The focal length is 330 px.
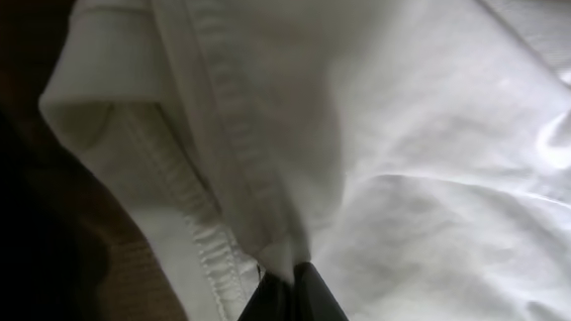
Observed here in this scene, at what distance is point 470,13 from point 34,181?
13.6cm

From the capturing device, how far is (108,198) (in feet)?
0.323

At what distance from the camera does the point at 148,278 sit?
0.362ft

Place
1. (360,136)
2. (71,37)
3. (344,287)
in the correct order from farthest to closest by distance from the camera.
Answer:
1. (344,287)
2. (360,136)
3. (71,37)

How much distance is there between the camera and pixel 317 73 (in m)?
0.095

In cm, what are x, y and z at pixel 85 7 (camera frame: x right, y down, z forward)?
(-4.9, -3.7, 8.0)

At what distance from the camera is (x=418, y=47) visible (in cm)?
9.8

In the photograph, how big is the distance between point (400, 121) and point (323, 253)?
0.174 ft

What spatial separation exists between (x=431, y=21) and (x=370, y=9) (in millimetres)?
20

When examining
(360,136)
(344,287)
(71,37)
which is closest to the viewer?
(71,37)

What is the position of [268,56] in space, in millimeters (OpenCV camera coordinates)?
(-5, -29, 92)

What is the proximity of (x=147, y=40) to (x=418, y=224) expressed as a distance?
0.107 meters

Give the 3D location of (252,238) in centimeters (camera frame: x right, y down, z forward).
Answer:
(-1.1, 2.6, 11.0)

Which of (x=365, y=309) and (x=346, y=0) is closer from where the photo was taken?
(x=346, y=0)

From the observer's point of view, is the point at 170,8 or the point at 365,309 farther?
the point at 365,309

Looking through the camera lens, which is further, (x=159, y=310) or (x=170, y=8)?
(x=159, y=310)

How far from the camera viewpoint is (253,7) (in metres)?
0.087

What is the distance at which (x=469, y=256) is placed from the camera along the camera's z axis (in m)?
0.129

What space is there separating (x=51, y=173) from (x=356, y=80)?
3.60 inches

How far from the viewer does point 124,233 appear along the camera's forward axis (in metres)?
0.103

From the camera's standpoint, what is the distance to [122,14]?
82 millimetres

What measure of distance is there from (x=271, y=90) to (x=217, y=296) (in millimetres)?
74

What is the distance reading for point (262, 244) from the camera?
0.111 meters
